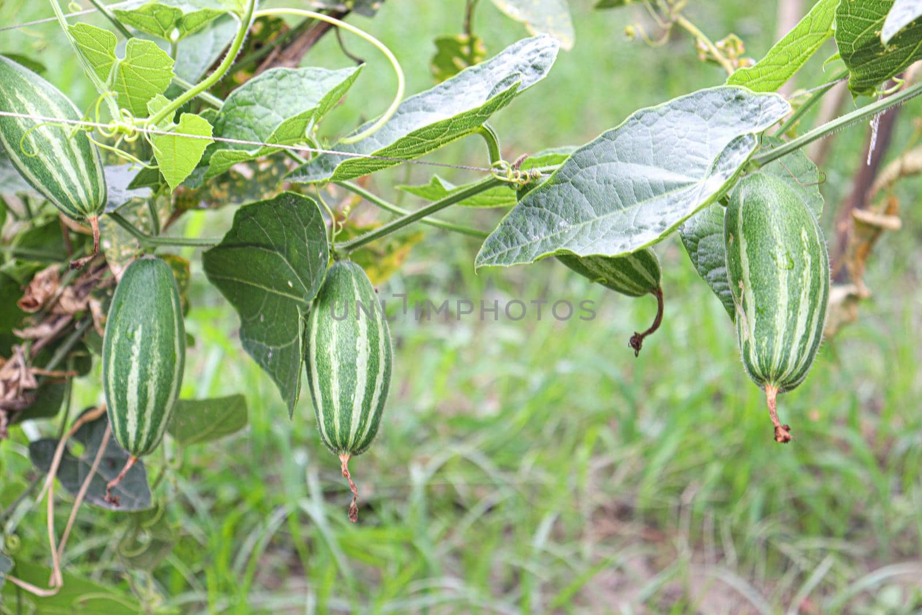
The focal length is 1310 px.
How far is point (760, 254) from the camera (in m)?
0.450
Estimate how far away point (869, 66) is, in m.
0.472
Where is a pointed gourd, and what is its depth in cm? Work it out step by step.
Pixel: (775, 284)
Endpoints: (766, 173), (788, 441)
Apparent size = √((788 - 766)² + (441 - 173)²) = 269 px
True size ≈ 9.2 cm
Distance from the camera = focal length × true size / apparent size = 1310 × 9.2 / 269 = 44.8 cm
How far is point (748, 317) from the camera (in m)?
0.453
